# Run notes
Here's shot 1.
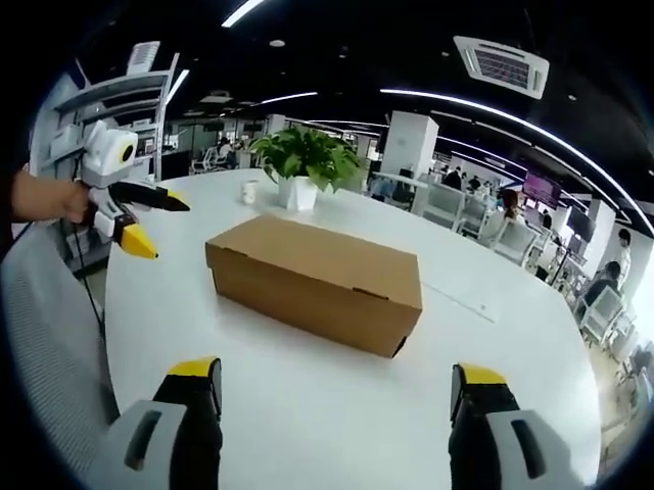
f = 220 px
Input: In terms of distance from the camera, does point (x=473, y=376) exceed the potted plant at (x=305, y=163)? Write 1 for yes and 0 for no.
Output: 0
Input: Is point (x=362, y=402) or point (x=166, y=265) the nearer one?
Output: point (x=362, y=402)
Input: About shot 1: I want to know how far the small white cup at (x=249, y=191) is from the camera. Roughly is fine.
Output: about 0.73 m
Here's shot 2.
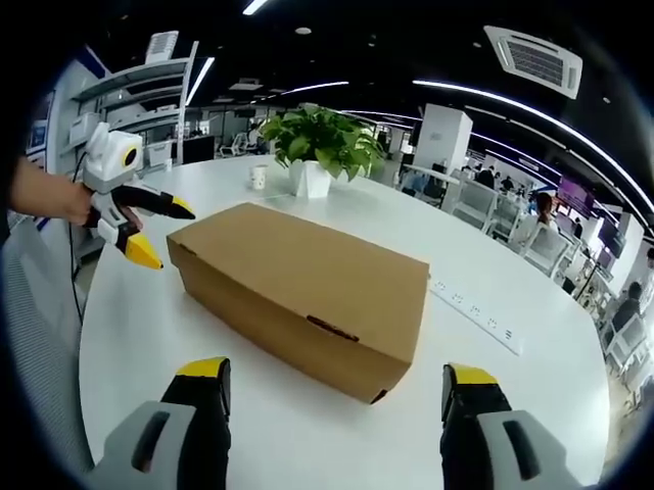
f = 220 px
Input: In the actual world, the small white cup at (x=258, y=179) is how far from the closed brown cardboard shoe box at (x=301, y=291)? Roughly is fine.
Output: about 0.64 m
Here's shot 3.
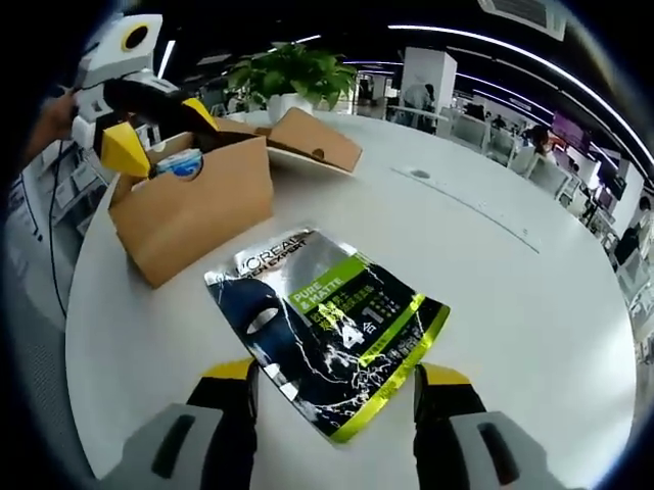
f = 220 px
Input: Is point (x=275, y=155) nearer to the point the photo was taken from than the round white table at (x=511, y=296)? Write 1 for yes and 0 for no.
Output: 0
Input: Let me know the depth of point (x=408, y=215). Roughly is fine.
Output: about 0.24 m
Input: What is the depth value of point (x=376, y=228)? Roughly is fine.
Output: about 0.22 m
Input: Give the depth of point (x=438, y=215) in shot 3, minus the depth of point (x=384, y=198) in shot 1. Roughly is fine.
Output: -4.20 m
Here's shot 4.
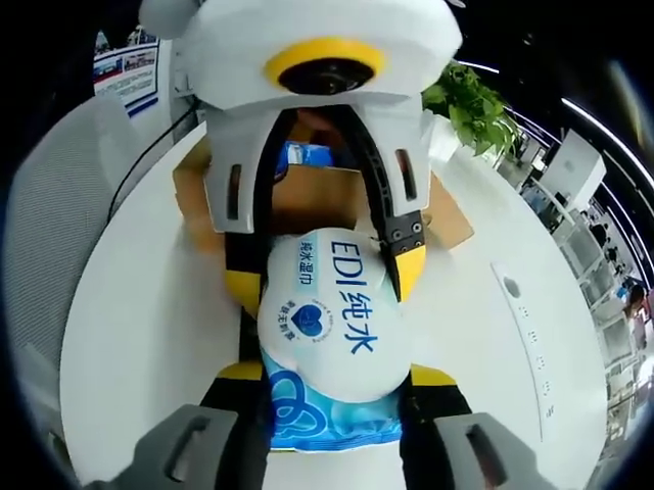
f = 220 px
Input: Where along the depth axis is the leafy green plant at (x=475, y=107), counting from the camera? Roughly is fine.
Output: about 0.34 m
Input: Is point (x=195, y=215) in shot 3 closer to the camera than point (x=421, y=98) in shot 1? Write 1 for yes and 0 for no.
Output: 1
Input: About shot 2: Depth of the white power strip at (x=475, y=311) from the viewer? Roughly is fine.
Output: about 0.32 m
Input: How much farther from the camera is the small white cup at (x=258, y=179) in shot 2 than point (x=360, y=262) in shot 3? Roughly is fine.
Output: 0.50 m
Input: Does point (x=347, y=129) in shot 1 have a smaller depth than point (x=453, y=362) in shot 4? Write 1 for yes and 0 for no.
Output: 0
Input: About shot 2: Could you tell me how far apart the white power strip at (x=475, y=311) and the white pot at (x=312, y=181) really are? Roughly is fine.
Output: about 0.57 m
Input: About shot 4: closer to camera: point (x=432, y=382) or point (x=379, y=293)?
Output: point (x=432, y=382)
